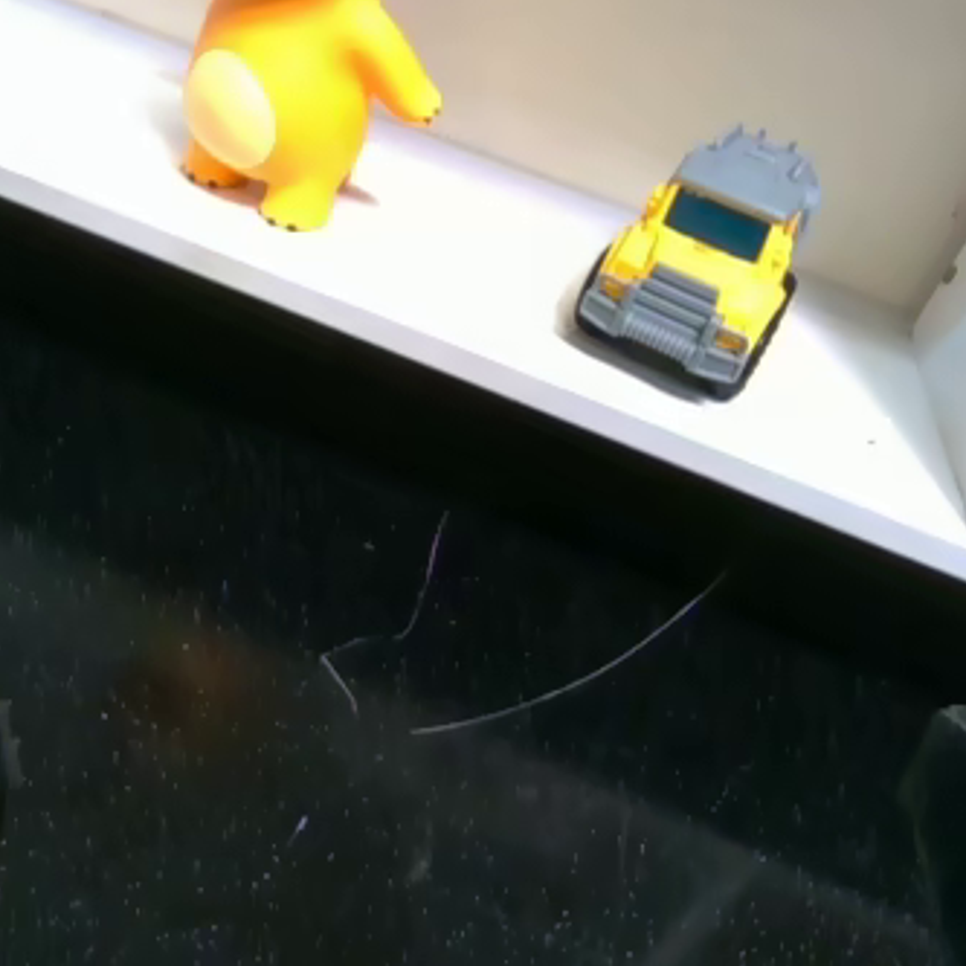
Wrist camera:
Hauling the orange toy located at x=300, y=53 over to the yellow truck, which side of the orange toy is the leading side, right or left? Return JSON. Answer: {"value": "right"}
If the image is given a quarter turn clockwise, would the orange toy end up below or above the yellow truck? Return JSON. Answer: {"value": "above"}
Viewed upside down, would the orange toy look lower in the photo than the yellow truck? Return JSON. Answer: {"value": "yes"}
